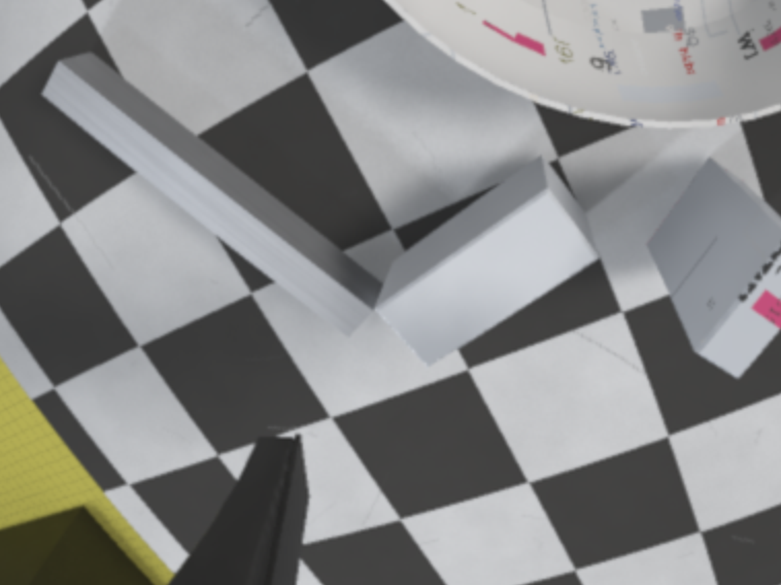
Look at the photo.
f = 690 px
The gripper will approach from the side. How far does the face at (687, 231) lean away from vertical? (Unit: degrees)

0°.

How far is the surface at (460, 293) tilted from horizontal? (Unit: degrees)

0°.

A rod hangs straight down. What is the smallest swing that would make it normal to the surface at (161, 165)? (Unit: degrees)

0°.

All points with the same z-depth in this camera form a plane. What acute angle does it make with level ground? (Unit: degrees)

28°.

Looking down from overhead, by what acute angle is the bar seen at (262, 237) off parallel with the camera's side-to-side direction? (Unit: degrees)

38°.

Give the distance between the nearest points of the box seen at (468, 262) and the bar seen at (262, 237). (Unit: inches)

0.3 in.

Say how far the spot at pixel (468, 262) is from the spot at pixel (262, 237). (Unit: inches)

2.2 in.

